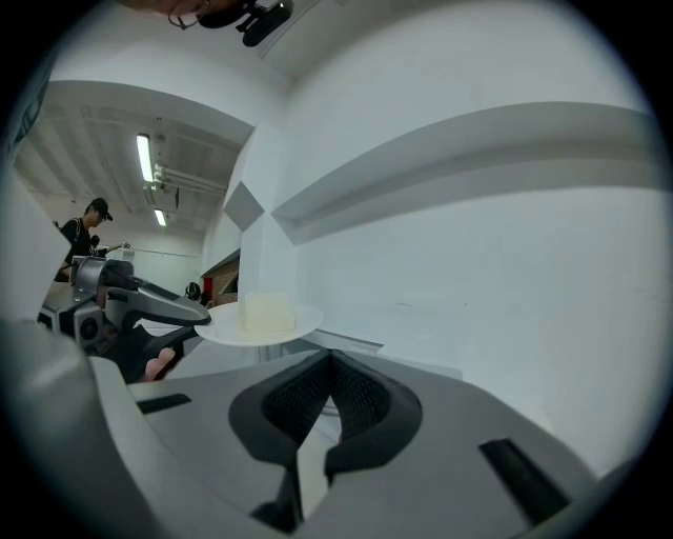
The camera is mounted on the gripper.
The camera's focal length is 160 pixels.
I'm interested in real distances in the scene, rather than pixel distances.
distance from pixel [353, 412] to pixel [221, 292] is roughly 132.1 cm
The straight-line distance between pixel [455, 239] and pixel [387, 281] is 23.9 cm.
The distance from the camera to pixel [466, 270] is 34.7 cm.
